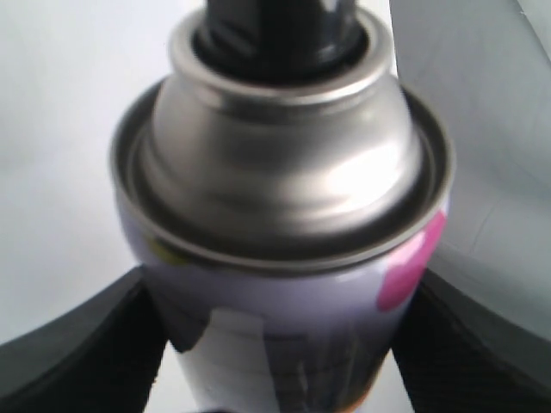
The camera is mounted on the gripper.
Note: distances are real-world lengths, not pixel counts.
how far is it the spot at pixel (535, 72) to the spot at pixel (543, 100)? ~43 millimetres
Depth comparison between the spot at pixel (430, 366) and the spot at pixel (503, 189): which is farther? the spot at pixel (503, 189)
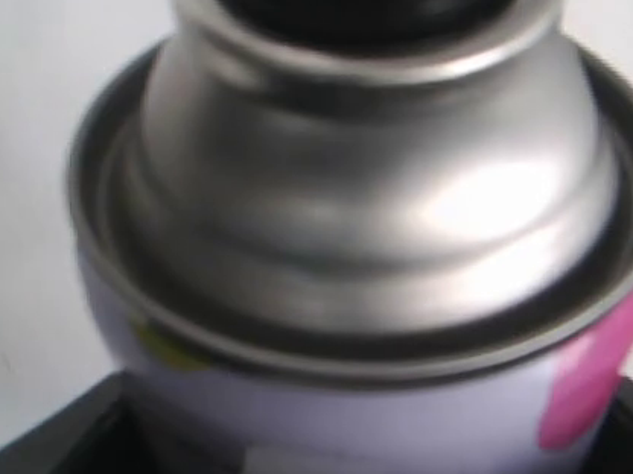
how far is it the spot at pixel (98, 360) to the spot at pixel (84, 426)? ~151 millimetres
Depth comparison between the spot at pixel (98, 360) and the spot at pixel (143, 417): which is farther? the spot at pixel (98, 360)
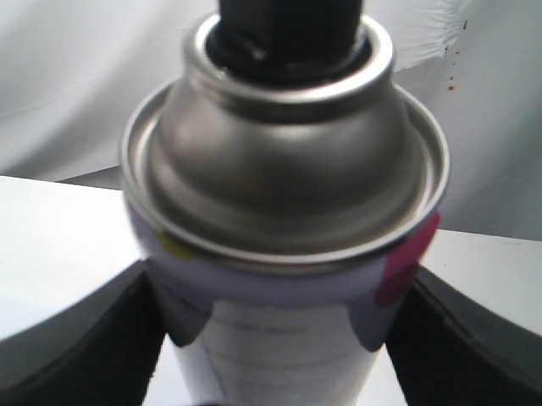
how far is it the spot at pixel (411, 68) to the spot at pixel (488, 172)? ~278 millimetres
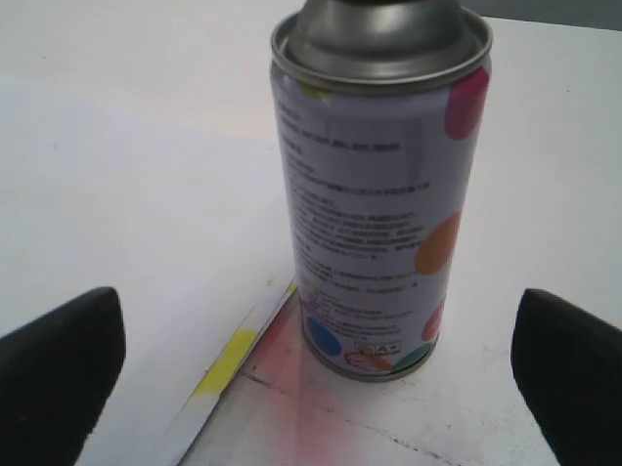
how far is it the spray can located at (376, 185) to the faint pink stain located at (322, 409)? ~105 millimetres
